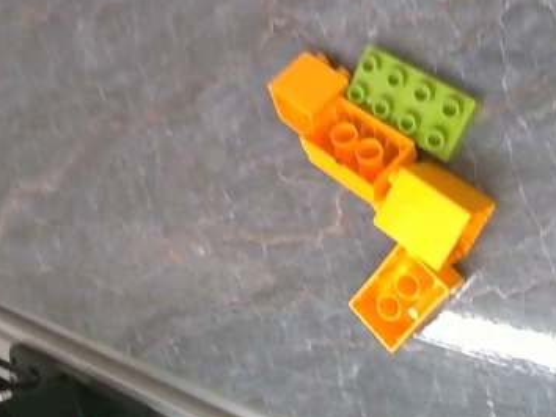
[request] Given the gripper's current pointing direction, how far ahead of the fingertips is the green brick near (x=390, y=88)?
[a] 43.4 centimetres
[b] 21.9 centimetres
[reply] [b]
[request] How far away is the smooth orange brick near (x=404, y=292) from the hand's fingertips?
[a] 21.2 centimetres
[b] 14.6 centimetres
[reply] [a]
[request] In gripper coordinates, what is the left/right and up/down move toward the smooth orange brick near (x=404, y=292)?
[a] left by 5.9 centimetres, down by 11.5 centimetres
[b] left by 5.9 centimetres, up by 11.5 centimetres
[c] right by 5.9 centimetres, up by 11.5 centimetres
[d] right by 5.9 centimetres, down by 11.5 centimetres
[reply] [d]
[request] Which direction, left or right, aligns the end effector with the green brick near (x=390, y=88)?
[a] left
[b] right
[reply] [b]
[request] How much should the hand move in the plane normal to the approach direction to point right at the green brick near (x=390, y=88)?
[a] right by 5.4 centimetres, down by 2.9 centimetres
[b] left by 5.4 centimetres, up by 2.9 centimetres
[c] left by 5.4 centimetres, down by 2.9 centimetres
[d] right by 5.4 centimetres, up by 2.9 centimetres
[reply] [a]
